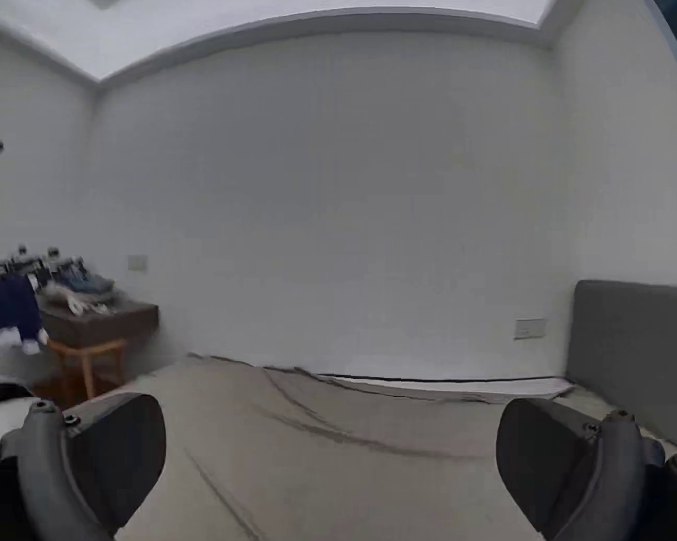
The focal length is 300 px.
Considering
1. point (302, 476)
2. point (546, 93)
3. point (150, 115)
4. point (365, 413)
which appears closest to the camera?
point (302, 476)

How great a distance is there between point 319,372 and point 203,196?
43.83 inches

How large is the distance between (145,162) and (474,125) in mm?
1929

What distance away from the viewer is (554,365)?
126.5 cm

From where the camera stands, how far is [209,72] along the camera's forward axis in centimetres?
147.1

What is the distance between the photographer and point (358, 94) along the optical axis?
135.6 cm

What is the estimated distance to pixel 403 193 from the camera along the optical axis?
134.8cm

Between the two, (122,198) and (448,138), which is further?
(122,198)

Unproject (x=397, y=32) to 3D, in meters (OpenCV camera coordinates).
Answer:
(0.342, -1.343, 1.305)

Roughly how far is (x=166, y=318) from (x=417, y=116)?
1.768 m

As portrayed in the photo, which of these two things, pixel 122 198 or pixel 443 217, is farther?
pixel 122 198

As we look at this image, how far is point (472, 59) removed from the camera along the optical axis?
4.124ft

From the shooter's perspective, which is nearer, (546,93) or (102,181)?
(546,93)

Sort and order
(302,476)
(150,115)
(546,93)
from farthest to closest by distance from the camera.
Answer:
1. (150,115)
2. (546,93)
3. (302,476)

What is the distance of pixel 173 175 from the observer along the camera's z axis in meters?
1.516

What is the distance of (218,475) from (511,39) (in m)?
2.373

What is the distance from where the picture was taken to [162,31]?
1384mm

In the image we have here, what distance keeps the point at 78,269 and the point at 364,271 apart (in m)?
1.884

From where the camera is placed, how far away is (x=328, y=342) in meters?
1.421

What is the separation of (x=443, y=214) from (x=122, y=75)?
2.408 m

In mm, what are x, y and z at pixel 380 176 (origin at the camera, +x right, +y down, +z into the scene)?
(203, -448, 1359)

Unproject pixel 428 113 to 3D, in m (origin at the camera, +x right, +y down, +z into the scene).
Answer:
(0.455, -0.783, 1.312)

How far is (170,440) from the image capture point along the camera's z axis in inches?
27.91
